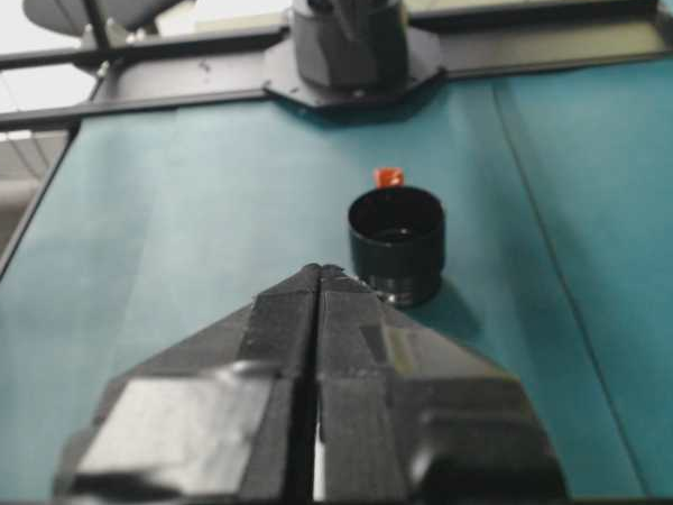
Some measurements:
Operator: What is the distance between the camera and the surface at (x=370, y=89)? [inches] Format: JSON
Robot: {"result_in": 31.1}
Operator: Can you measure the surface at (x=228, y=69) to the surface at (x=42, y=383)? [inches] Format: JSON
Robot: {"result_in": 21.3}
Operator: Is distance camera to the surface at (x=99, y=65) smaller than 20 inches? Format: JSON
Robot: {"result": false}
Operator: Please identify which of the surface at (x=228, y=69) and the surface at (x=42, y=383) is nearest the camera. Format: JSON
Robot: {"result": "surface at (x=42, y=383)"}
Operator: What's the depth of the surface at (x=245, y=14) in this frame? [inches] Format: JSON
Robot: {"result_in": 46.3}
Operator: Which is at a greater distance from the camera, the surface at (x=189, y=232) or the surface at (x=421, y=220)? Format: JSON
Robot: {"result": "surface at (x=189, y=232)"}
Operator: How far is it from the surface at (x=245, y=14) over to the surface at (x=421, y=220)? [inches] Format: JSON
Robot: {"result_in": 30.0}
